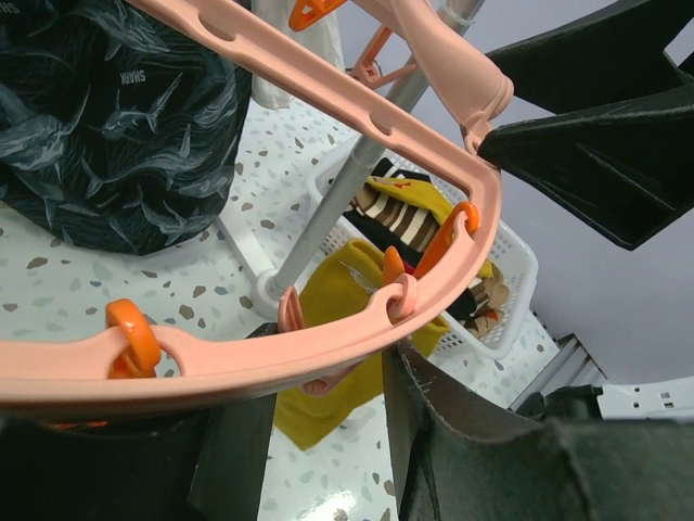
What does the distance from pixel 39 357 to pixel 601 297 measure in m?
0.83

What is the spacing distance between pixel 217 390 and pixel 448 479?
4.8 centimetres

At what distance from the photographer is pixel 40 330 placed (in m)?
0.39

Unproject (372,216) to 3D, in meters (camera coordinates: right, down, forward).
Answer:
(0.028, -0.070, 0.621)

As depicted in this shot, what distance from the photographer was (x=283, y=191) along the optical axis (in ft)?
2.10

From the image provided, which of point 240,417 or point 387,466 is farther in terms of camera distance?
point 387,466

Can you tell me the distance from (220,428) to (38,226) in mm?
485

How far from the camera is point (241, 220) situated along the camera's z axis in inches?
21.74

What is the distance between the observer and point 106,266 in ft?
1.49

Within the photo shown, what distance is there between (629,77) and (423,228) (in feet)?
1.36

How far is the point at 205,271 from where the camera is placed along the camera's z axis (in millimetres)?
507

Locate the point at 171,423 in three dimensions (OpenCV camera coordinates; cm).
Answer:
(-2.9, 2.5, 6.7)

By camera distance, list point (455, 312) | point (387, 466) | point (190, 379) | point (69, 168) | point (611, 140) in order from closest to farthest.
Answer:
point (190, 379) < point (611, 140) < point (69, 168) < point (387, 466) < point (455, 312)

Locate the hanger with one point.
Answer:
(325, 337)

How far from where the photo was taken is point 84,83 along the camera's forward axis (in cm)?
33.9

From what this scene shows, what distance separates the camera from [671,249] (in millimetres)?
645

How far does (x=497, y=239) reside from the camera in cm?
71.6

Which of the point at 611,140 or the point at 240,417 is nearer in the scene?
the point at 240,417
